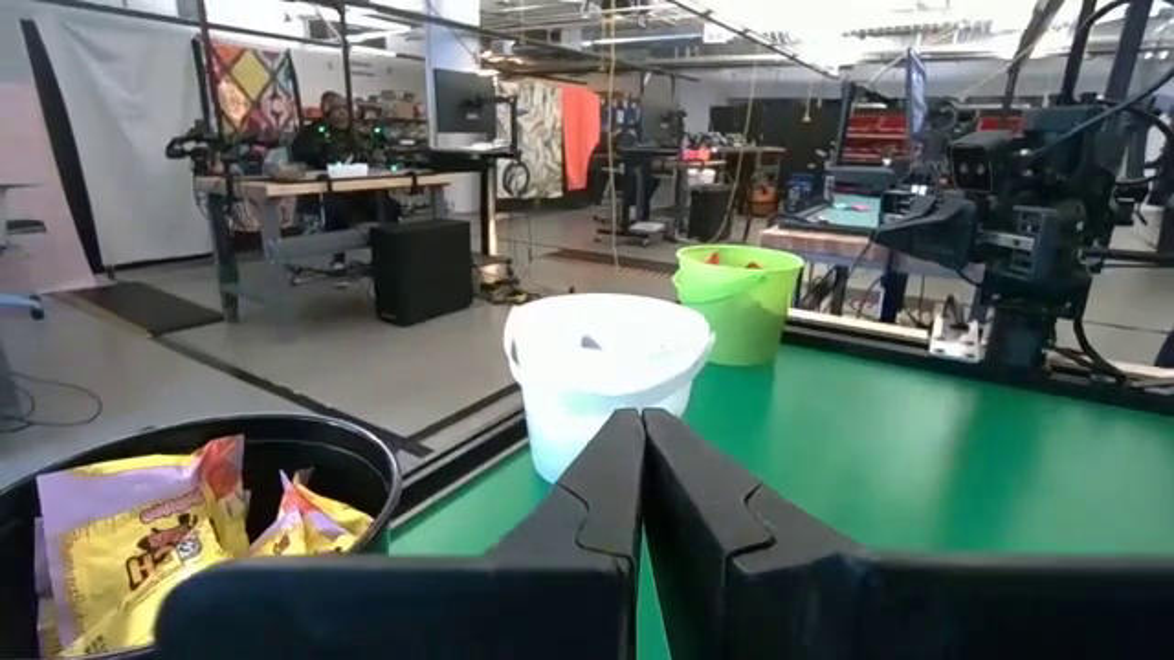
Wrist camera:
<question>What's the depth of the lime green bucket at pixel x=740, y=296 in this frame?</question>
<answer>Around 25.3 in</answer>
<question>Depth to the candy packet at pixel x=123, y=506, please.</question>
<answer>Around 9.4 in</answer>
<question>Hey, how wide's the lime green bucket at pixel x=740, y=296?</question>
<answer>Around 4.7 in</answer>
